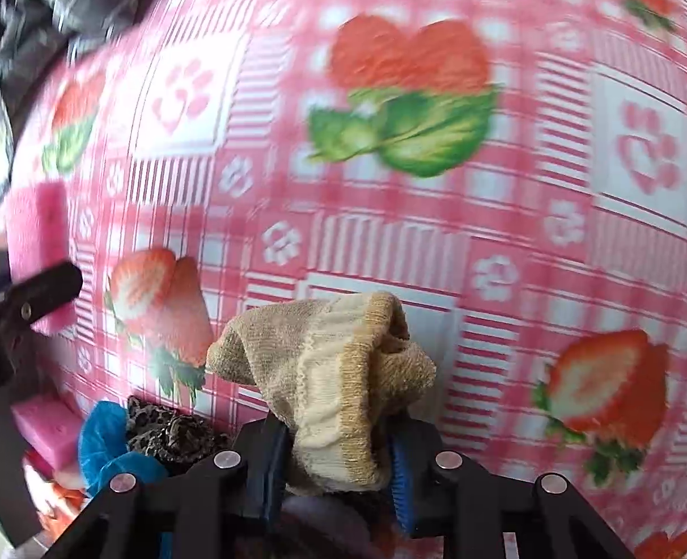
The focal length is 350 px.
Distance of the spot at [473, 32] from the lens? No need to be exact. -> 5 inches or so.
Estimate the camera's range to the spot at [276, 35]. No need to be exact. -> The depth is 6 inches.
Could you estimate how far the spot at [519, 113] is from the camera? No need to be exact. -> Somewhere near 5 inches.
